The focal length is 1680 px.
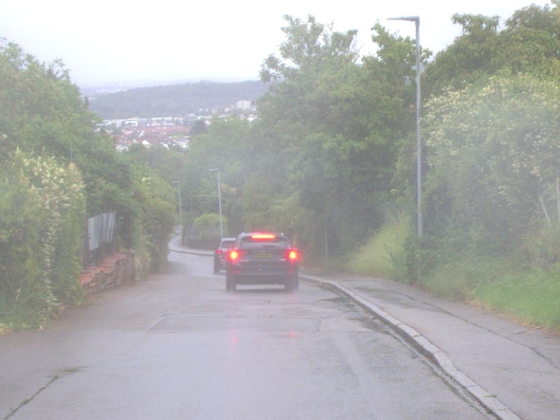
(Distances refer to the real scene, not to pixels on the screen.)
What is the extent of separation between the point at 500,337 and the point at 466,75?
17364 mm

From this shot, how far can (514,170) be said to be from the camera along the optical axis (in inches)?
1136

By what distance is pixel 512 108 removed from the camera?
1133 inches

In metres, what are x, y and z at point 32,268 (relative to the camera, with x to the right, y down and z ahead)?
(-3.52, 0.82, 23.96)

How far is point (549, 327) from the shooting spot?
21.3 meters

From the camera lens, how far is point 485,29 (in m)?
36.7

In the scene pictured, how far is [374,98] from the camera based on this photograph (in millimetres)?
55768

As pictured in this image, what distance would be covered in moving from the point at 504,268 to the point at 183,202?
4957 centimetres

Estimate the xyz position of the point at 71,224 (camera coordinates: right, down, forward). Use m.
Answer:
(-3.24, 0.22, 26.21)

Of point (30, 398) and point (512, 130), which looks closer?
point (30, 398)

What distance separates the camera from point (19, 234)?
77.7 ft

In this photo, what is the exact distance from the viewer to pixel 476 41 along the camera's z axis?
125ft

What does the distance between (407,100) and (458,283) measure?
2489 cm

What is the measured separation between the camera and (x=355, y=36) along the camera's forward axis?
66.2 m

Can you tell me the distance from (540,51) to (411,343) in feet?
52.6

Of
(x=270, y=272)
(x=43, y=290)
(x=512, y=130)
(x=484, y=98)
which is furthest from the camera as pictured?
(x=270, y=272)

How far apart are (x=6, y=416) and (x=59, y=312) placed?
1271 cm

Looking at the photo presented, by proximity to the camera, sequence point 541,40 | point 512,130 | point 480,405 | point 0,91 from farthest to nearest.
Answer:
point 541,40, point 512,130, point 0,91, point 480,405

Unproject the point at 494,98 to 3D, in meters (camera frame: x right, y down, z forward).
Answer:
(4.02, -2.08, 31.48)

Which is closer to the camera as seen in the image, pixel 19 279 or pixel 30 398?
pixel 30 398

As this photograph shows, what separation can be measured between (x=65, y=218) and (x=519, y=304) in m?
7.01

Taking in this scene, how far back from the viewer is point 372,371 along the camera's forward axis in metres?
17.4

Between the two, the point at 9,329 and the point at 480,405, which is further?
the point at 9,329
